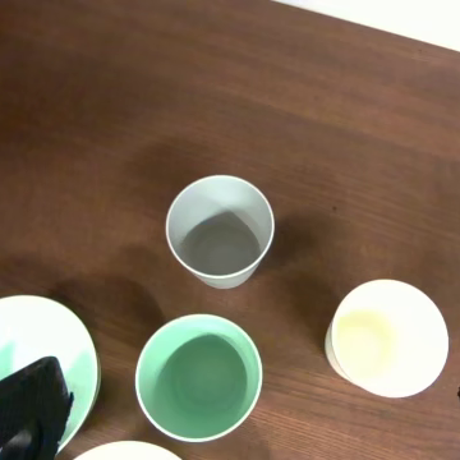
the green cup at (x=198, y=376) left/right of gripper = left
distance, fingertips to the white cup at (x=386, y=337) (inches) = 11
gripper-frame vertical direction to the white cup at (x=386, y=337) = down
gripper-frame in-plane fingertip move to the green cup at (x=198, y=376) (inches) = left: 2, then down: 7
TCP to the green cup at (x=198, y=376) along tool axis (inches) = 7
